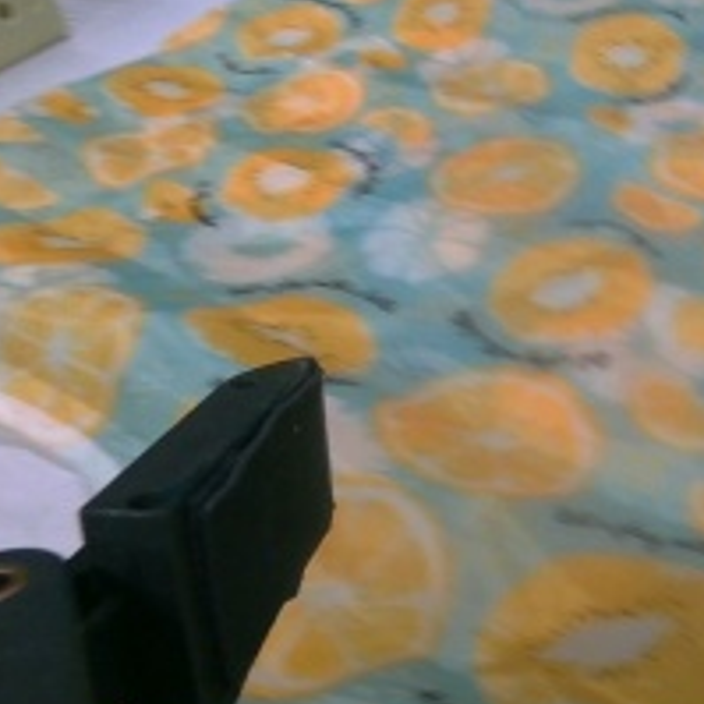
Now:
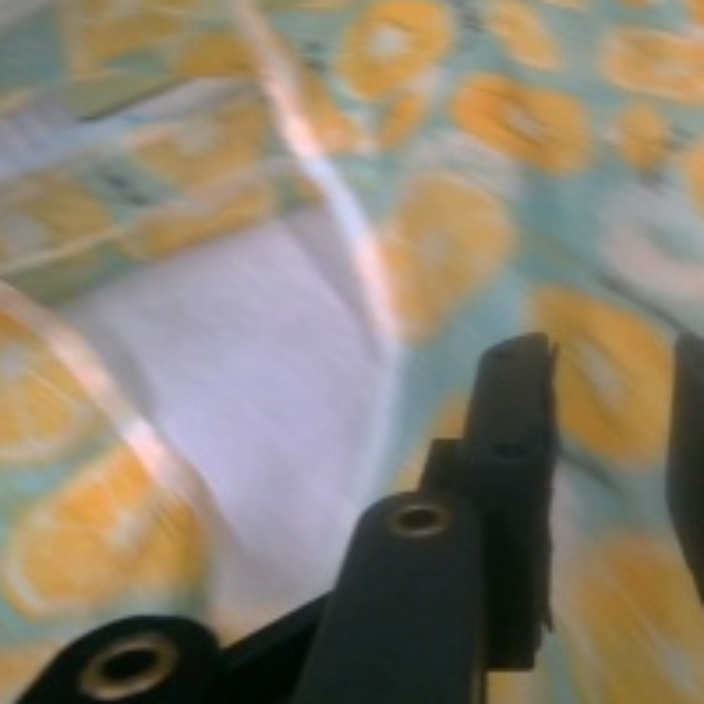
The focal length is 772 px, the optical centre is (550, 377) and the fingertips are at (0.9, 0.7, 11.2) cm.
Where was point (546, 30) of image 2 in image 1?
[17, 171]
